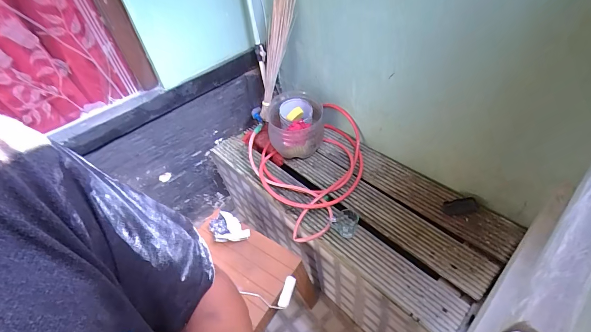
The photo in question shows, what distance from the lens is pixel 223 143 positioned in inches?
55.56

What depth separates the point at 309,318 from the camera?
137.5cm

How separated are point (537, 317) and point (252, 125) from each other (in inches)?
48.55

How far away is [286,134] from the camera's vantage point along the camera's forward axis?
117.4 centimetres

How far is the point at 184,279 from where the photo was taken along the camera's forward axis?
286 millimetres

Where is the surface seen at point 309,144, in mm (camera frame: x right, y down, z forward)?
(57, -87, 1219)

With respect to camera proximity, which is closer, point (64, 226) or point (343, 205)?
point (64, 226)

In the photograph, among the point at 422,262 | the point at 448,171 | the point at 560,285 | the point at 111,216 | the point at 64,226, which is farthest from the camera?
the point at 448,171

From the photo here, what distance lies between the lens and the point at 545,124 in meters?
0.817

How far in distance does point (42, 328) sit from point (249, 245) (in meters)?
1.051

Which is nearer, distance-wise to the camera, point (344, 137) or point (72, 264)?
point (72, 264)

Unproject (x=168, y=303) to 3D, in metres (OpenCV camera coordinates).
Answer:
(-0.112, 0.122, 0.268)

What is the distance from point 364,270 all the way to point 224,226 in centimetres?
54.0

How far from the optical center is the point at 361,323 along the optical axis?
130.3cm

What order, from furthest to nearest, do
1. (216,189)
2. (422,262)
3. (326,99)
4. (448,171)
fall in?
(216,189) → (326,99) → (448,171) → (422,262)

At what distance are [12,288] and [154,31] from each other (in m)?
0.994

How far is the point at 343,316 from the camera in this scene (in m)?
1.348

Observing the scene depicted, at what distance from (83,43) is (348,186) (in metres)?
1.009

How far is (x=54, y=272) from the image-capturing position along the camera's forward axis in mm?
175

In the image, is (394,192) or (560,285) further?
(394,192)

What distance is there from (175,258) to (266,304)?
2.713 ft

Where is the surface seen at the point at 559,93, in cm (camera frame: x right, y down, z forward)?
(66.2, -18.2, 75.4)

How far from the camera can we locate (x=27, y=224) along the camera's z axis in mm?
164
